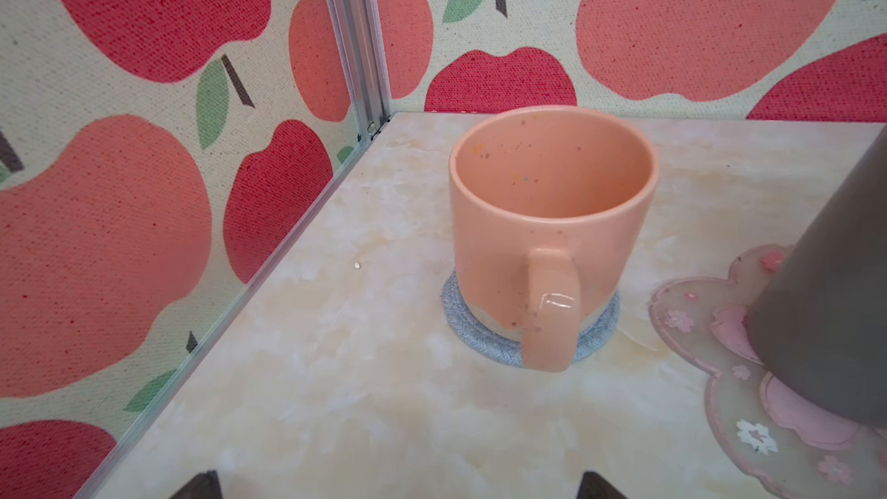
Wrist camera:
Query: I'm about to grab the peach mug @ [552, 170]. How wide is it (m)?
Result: 0.082 m
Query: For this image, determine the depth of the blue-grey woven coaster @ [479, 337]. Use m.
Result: 0.223 m
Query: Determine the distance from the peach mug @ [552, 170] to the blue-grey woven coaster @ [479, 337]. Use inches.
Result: 4.0 in
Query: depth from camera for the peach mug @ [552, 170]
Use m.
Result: 0.211 m
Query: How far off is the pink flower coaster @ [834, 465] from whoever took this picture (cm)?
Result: 15.7 cm
